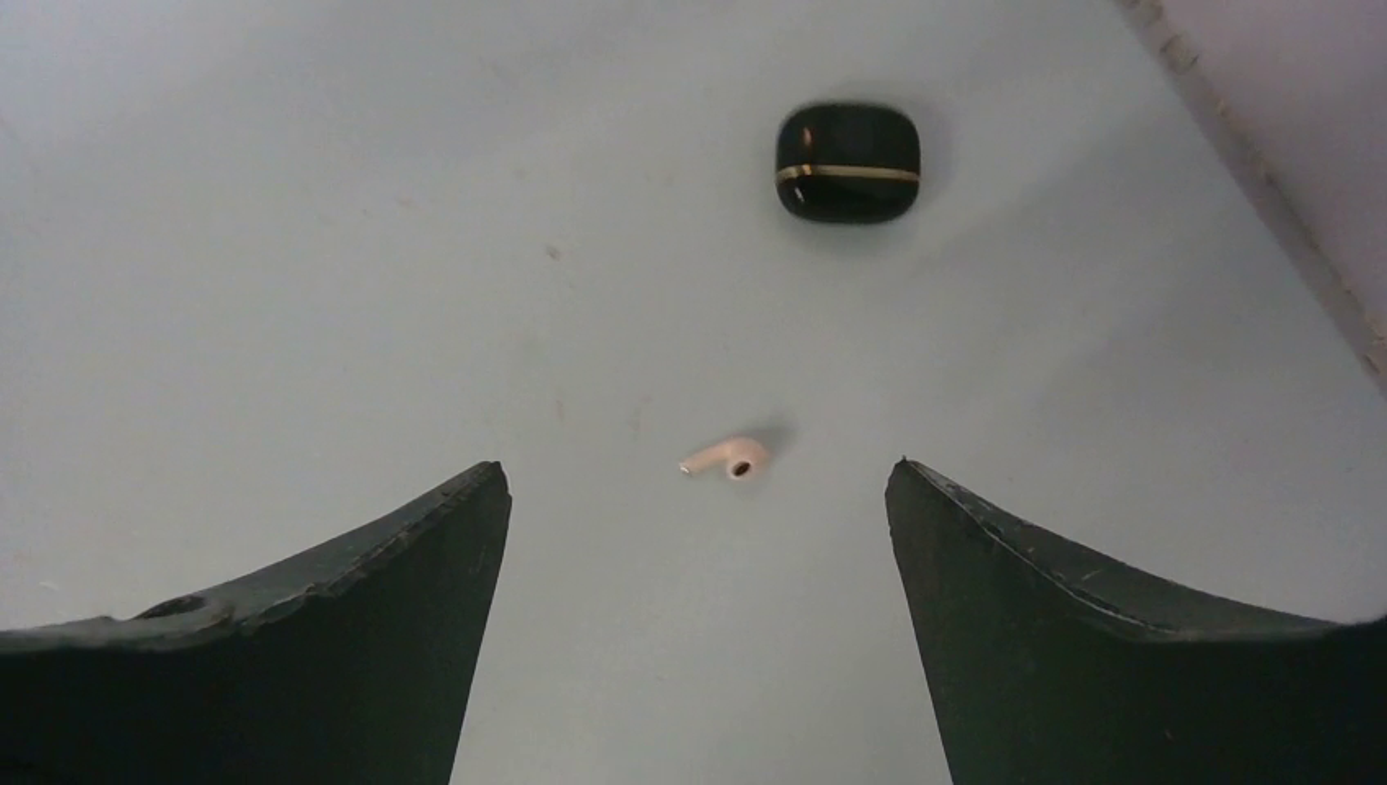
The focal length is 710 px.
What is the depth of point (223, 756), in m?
0.062
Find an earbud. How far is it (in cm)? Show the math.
Position in the image: (738, 453)
Edge pixels: (686, 458), (769, 458)
Span in pixels = 769 - 686 = 83 px
Real span ~ 3.1 cm
Depth = focal length * real span / span in pixels = 710 * 3.1 / 83 = 26.5 cm
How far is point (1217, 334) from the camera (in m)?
0.281
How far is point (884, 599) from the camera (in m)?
0.265
